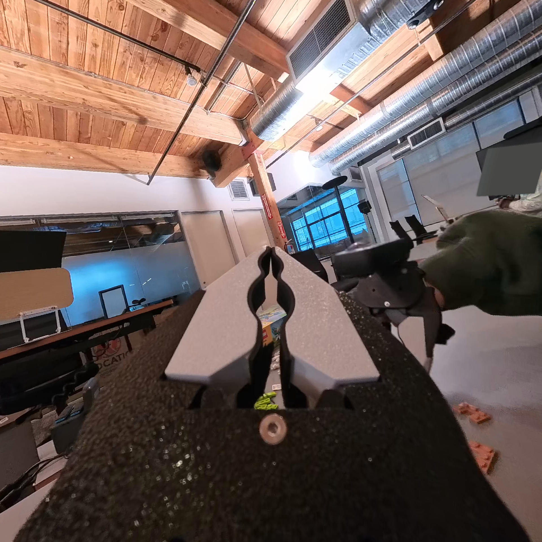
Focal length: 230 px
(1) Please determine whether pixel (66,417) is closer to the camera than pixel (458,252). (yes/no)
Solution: No.
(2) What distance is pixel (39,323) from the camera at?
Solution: Approximately 6.4 feet.
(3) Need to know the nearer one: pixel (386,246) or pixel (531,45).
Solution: Pixel (386,246), it seems.
